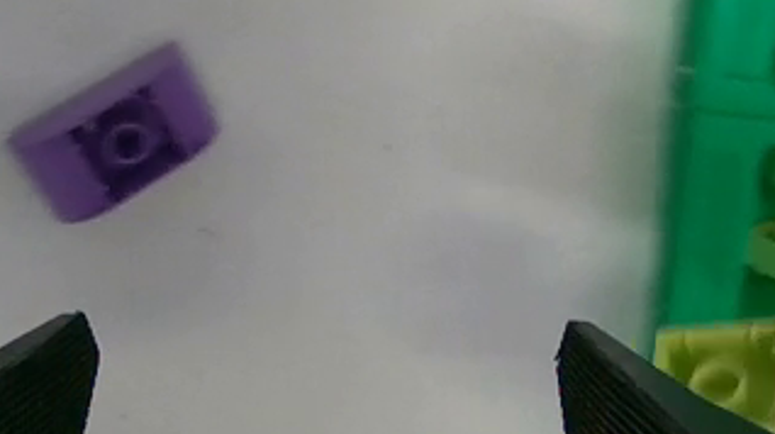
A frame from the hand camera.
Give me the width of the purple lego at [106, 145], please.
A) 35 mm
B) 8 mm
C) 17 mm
A
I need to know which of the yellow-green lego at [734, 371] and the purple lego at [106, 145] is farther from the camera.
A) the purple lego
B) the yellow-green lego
A
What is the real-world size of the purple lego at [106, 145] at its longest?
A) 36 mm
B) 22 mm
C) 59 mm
C
